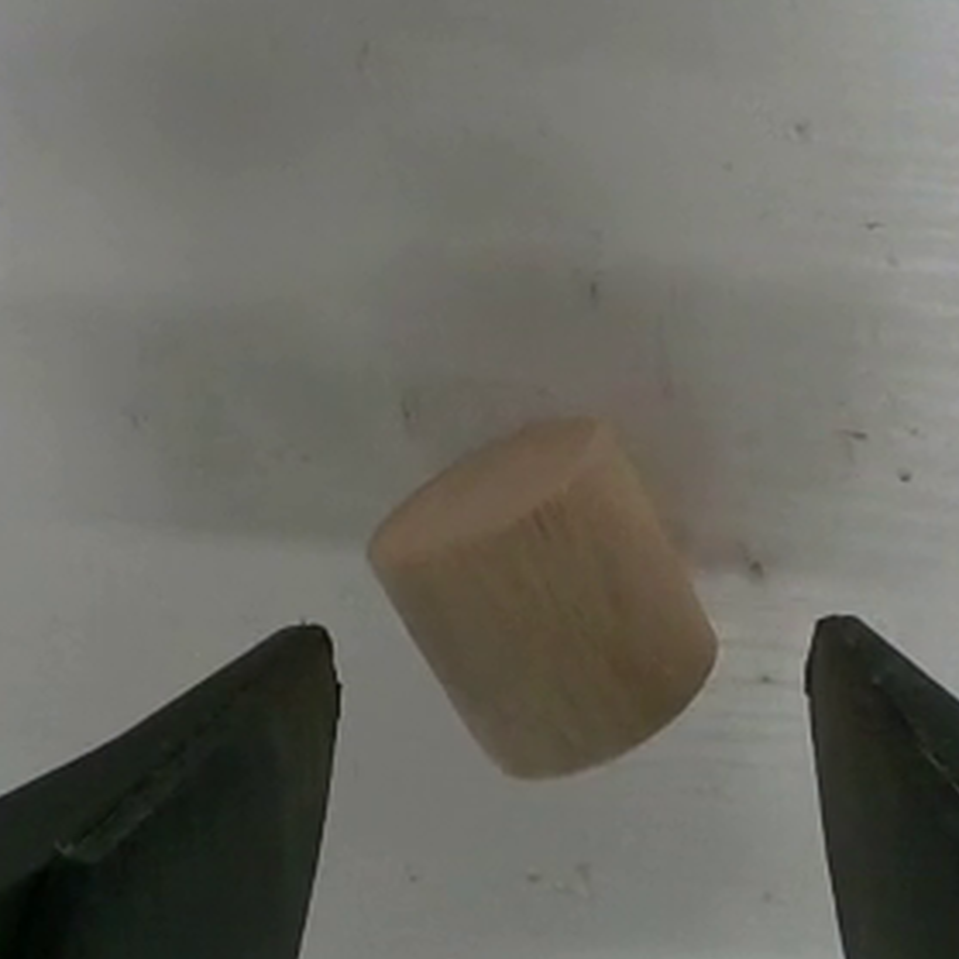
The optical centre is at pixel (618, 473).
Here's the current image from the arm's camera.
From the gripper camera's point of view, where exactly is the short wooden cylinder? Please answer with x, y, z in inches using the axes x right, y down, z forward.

-0.3, 0.5, 5.7

